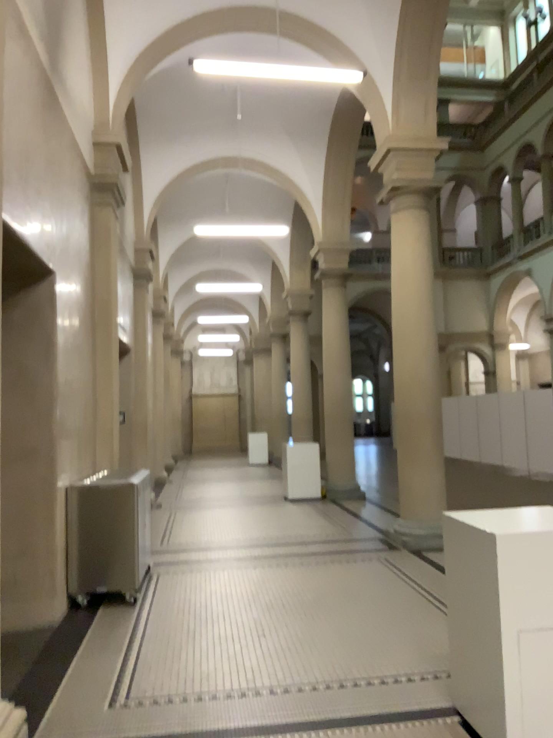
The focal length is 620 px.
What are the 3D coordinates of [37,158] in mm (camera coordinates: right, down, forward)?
(-1519, -1317, 3906)

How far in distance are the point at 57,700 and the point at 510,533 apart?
2.55m

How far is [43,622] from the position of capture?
14.1 feet

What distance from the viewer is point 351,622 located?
4.42m

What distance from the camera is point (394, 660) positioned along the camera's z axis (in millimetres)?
3760

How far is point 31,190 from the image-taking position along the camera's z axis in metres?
3.96

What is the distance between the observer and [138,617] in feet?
15.5

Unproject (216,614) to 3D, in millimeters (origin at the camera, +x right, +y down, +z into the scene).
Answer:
(-471, 1887, 4719)

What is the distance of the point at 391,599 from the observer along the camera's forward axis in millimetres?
4910

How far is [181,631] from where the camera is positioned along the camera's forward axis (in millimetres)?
4395

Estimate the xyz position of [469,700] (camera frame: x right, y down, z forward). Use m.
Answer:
(0.90, 1.56, 2.89)

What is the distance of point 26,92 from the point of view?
3.34 m

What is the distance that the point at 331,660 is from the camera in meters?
3.81

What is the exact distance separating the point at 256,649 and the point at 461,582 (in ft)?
5.57
